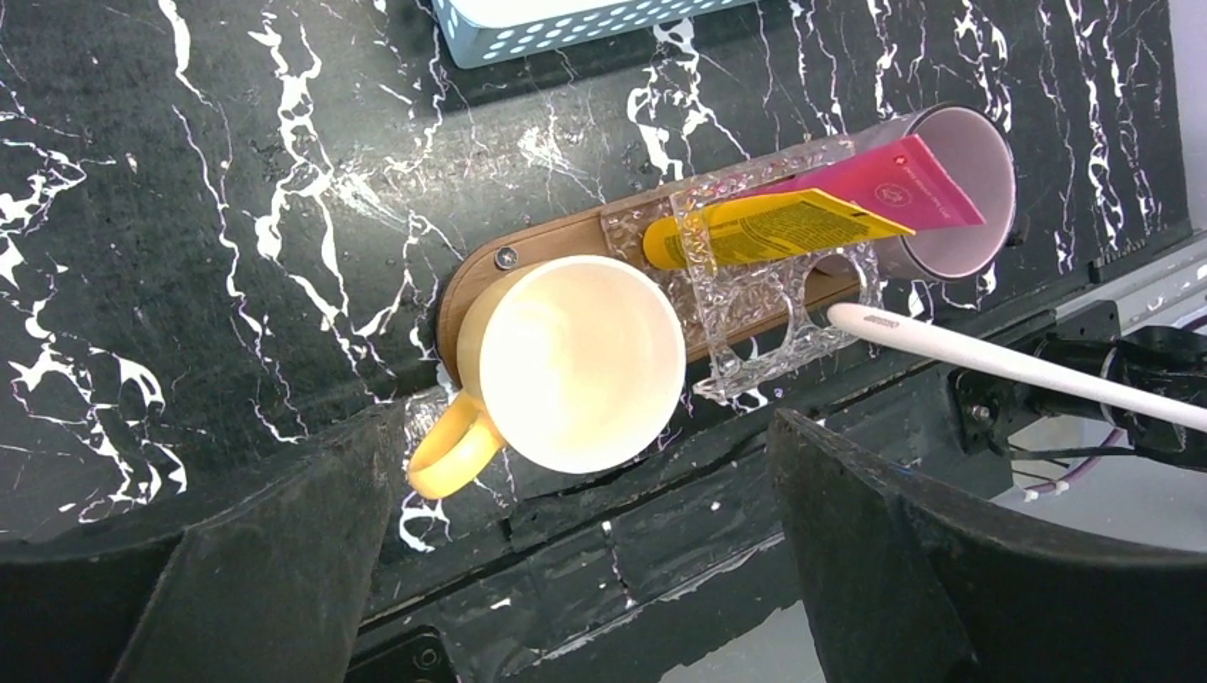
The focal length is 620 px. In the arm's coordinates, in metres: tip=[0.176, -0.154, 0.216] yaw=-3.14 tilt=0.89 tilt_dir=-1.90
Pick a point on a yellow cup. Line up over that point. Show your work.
Yellow cup: pixel (571, 349)
Spot straight below the gripper: (508, 386)
Gap right in the image: about 0.026 m
Gap up in the image: about 0.013 m
Image right, in the arm's axes = (cos(yaw), sin(yaw)) = (cos(-3.14), sin(-3.14)) = (-1.000, -0.002)
Image up, in the arm's axes = (-sin(yaw), cos(yaw)) = (0.002, -1.000)
Move = gap right * image right + gap up * image up = 0.026 * (-1.000, -0.002) + 0.013 * (0.002, -1.000) = (-0.026, -0.013) m
Goal = tip + move = (0.176, -0.154) + (-0.026, -0.013) = (0.150, -0.167) m
Distance to move = sqrt((-0.026)^2 + (-0.013)^2) = 0.029 m
Lined up before the move (within 0.02 m)? 0.029 >= 0.02, so no
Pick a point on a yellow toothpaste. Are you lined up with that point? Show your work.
Yellow toothpaste: pixel (769, 226)
Spot straight below the gripper: (508, 386)
Gap right in the image: about 0.096 m
Gap up in the image: about 0.059 m
Image right, in the arm's axes = (cos(yaw), sin(yaw)) = (cos(-3.14), sin(-3.14)) = (-1.000, -0.002)
Image up, in the arm's axes = (-sin(yaw), cos(yaw)) = (0.002, -1.000)
Move = gap right * image right + gap up * image up = 0.096 * (-1.000, -0.002) + 0.059 * (0.002, -1.000) = (-0.096, -0.059) m
Goal = tip + move = (0.176, -0.154) + (-0.096, -0.059) = (0.080, -0.213) m
Distance to move = sqrt((-0.096)^2 + (-0.059)^2) = 0.113 m
Lined up (within 0.02 m)? 0.113 >= 0.02, so no
